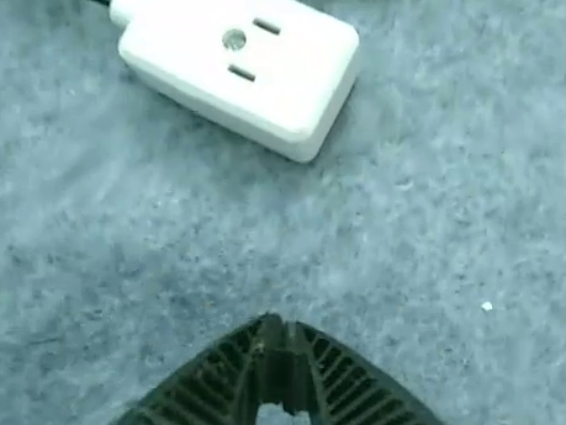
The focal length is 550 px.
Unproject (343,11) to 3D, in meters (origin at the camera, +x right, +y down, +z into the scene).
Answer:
(0.016, -0.054, 0.150)

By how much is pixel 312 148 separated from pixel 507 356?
0.235 ft

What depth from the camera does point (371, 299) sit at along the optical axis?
141 millimetres

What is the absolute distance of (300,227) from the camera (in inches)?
5.71

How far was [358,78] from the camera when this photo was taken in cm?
14.8

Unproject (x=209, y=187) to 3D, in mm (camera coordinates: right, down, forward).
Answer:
(-19, -6, 149)

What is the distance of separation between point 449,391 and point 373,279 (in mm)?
34

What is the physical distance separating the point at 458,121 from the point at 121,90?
9.0 centimetres

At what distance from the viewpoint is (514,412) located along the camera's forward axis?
0.13m

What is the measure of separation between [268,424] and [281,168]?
66 mm

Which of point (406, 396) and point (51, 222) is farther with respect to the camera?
point (51, 222)

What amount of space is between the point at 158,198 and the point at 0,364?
5.9 cm

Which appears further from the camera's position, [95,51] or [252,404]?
[95,51]

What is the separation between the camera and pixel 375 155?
145 mm

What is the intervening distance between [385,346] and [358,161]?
0.05 meters

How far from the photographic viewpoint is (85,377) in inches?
5.79

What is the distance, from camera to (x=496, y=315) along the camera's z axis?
0.14m

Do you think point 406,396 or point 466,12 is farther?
point 466,12

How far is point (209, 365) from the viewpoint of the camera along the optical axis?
0.11 m

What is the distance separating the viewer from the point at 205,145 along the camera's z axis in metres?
0.15

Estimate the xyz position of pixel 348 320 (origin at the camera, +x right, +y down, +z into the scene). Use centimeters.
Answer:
(1.7, 2.8, 14.1)
